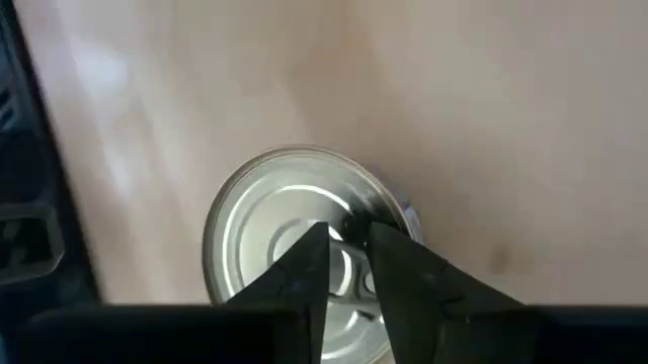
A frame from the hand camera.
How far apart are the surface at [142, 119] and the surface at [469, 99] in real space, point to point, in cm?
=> 15.6 centimeters
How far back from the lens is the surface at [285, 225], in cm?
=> 11.4 centimeters
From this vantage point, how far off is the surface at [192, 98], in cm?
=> 15.8 centimeters
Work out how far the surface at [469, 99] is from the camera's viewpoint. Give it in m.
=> 0.115 meters
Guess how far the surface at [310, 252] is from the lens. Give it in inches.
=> 3.1 inches
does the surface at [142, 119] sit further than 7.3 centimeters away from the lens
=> yes
